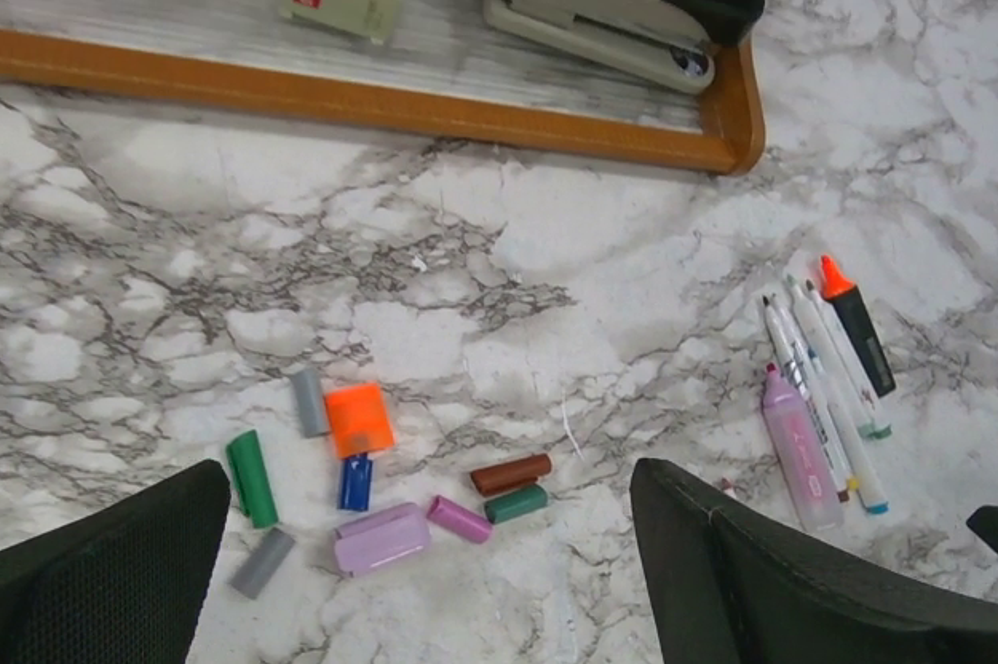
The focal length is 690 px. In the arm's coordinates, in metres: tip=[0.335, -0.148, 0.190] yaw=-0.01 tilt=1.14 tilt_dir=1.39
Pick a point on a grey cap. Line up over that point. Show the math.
Grey cap: at (261, 564)
Where the gripper would land: (303, 516)
Offset right in the picture ≈ -0.018 m
Offset up in the picture ≈ -0.021 m
Picture right, in the arm's axes = (cos(yaw), sin(yaw)) = (cos(-0.01), sin(-0.01)) = (1.000, -0.010)
Picture up, in the arm's axes = (-sin(yaw), cos(yaw)) = (0.010, 1.000)
Move = offset right × picture right + offset up × picture up = -0.018 × (1.000, -0.010) + (-0.021) × (0.010, 1.000) = (-0.018, -0.021) m
Target = tip + move = (0.335, -0.148) + (-0.018, -0.021) = (0.317, -0.169) m
Length of the move = √((-0.018)² + (-0.021)²) = 0.028 m
Lined up before the move (within 0.02 m)? 0.028 ≥ 0.02, so no
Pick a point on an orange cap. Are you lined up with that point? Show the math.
Orange cap: at (355, 407)
Where the gripper would land: (303, 516)
Offset right in the picture ≈ 0.020 m
Offset up in the picture ≈ 0.048 m
Picture right, in the arm's axes = (cos(yaw), sin(yaw)) = (cos(-0.01), sin(-0.01)) = (1.000, -0.010)
Picture up, in the arm's axes = (-sin(yaw), cos(yaw)) = (0.010, 1.000)
Move = offset right × picture right + offset up × picture up = 0.020 × (1.000, -0.010) + 0.048 × (0.010, 1.000) = (0.020, 0.048) m
Target = tip + move = (0.335, -0.148) + (0.020, 0.048) = (0.355, -0.100) m
Length of the move = √(0.020² + 0.048²) = 0.052 m
Lined up (within 0.02 m)? 0.052 ≥ 0.02, so no
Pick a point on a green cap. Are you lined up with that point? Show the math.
Green cap: at (243, 450)
Where the gripper would land: (303, 516)
Offset right in the picture ≈ -0.028 m
Offset up in the picture ≈ 0.027 m
Picture right, in the arm's axes = (cos(yaw), sin(yaw)) = (cos(-0.01), sin(-0.01)) = (1.000, -0.010)
Picture up, in the arm's axes = (-sin(yaw), cos(yaw)) = (0.010, 1.000)
Move = offset right × picture right + offset up × picture up = -0.028 × (1.000, -0.010) + 0.027 × (0.010, 1.000) = (-0.028, 0.027) m
Target = tip + move = (0.335, -0.148) + (-0.028, 0.027) = (0.307, -0.121) m
Length of the move = √((-0.028)² + 0.027²) = 0.039 m
Lined up (within 0.02 m)? 0.039 ≥ 0.02, so no
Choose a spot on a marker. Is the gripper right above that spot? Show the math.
Marker: at (839, 288)
Where the gripper would land: (303, 516)
Offset right in the picture ≈ 0.335 m
Offset up in the picture ≈ 0.148 m
Picture right, in the arm's axes = (cos(yaw), sin(yaw)) = (cos(-0.01), sin(-0.01)) = (1.000, -0.010)
Picture up, in the arm's axes = (-sin(yaw), cos(yaw)) = (0.010, 1.000)
Move = offset right × picture right + offset up × picture up = 0.335 × (1.000, -0.010) + 0.148 × (0.010, 1.000) = (0.336, 0.145) m
Target = tip + move = (0.335, -0.148) + (0.336, 0.145) = (0.671, -0.003) m
Length of the move = √(0.336² + 0.145²) = 0.366 m
Lined up (within 0.02 m)? 0.366 ≥ 0.02, so no
